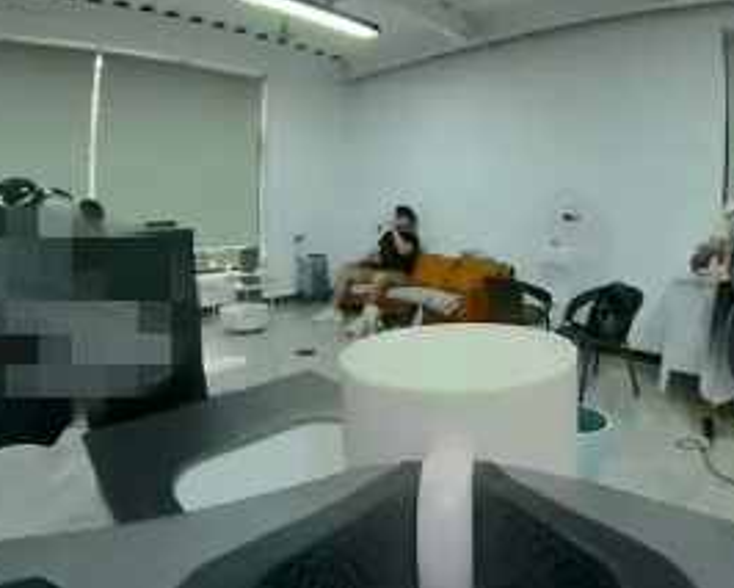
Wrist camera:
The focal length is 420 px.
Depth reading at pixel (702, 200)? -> Pixel (702, 200) sits about 2.21 metres away.
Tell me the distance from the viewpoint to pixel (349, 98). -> About 4.68 metres from the camera.
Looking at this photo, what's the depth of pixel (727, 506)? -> About 1.17 metres from the camera.
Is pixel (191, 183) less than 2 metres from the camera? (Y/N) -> N
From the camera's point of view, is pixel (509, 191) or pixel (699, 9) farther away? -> Pixel (509, 191).
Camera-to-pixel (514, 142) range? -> Somewhere near 3.21 metres.
